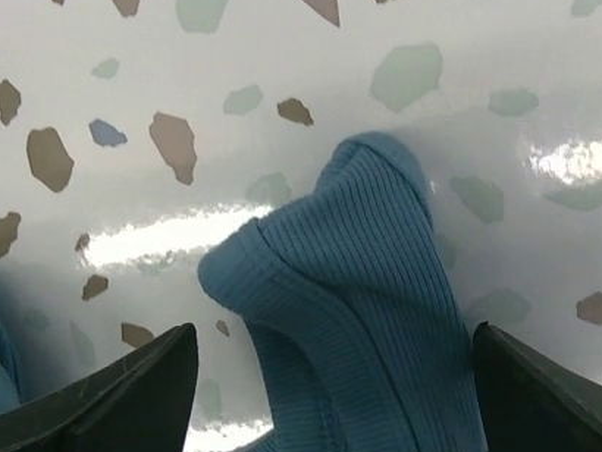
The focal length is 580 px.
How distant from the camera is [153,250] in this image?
0.170 meters

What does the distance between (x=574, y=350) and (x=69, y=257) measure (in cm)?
14.6

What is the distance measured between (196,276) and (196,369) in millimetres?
30

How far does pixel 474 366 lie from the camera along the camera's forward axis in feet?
0.471

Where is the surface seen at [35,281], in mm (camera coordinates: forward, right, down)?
(182, -81, 17)

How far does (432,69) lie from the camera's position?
146mm

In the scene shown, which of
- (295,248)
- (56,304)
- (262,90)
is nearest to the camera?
(295,248)

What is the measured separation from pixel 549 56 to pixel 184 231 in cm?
10.6

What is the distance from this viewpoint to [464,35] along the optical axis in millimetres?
143

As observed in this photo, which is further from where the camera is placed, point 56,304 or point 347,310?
point 56,304

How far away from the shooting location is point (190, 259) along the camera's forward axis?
168mm

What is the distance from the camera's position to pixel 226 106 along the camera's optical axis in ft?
0.527

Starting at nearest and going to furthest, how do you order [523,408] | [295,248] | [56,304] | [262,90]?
[523,408]
[295,248]
[262,90]
[56,304]

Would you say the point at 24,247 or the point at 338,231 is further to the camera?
the point at 24,247

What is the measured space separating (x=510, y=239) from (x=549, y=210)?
12 mm

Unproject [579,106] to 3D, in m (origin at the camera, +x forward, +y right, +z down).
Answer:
(0.138, 0.067, -0.029)

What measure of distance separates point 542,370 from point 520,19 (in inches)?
3.35

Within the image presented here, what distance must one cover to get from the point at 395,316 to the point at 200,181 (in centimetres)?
6.7

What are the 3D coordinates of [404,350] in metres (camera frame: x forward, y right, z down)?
(0.141, 0.026, 0.031)

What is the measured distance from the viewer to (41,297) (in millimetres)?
182

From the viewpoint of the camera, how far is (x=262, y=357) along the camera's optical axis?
0.156 metres

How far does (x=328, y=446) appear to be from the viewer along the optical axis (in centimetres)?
15.4

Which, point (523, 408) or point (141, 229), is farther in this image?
point (141, 229)
